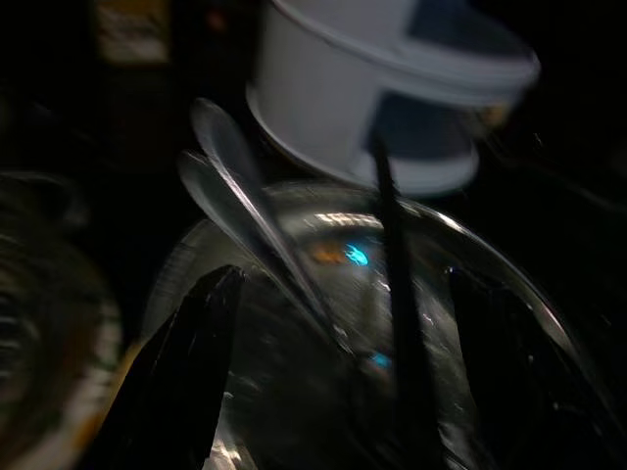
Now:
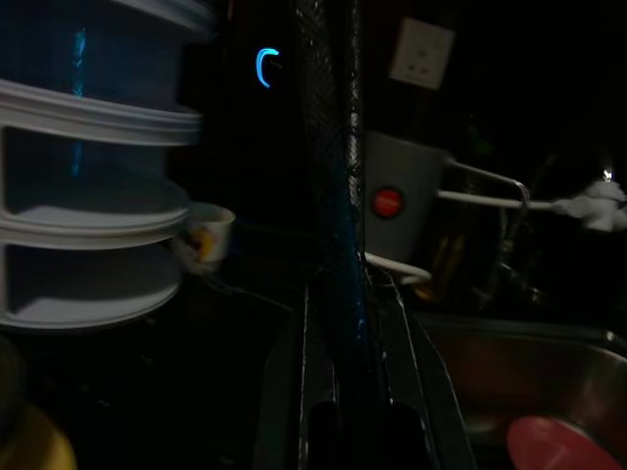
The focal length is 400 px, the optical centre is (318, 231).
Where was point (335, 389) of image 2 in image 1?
on the gripper
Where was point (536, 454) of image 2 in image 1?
out of view
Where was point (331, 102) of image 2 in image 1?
moved
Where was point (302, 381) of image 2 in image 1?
on the gripper
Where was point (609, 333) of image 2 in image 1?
out of view
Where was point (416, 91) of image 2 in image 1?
out of view
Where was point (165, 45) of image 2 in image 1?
out of view
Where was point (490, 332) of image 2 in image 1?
out of view
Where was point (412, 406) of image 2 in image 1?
on the gripper
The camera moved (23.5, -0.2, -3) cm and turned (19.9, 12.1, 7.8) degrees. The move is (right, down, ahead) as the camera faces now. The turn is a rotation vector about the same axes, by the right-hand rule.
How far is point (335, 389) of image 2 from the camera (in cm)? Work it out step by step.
Same point in image 1: it moves with the camera, so can't triangulate
Estimated depth: about 6.7 cm
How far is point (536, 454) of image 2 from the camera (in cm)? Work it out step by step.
Same point in image 1: out of view, so can't triangulate
Estimated depth: about 66.1 cm
